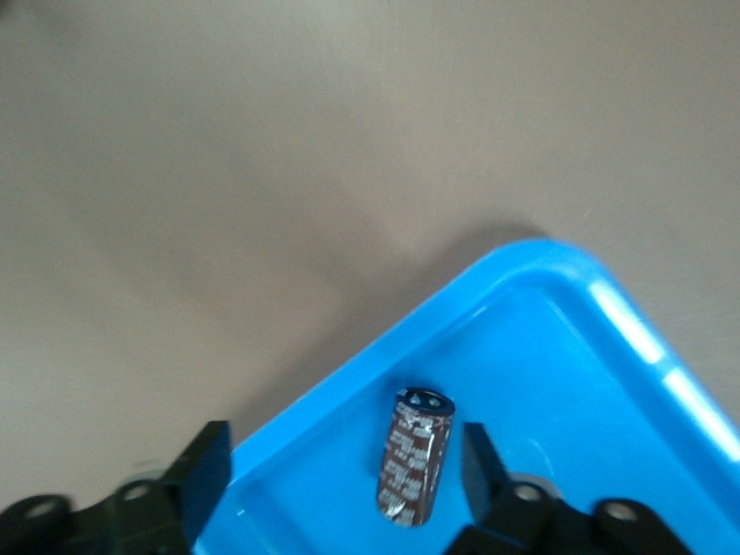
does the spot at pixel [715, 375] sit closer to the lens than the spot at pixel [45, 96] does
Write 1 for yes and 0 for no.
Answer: 1
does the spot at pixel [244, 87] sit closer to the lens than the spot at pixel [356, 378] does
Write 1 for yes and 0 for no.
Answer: 0
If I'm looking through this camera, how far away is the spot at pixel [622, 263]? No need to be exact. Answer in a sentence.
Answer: The camera is 203 millimeters from the spot at pixel [622, 263].
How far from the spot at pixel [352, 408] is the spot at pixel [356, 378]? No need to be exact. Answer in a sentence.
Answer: My estimate is 49 millimeters.
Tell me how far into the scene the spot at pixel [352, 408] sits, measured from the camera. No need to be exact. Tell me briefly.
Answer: 231 millimeters.
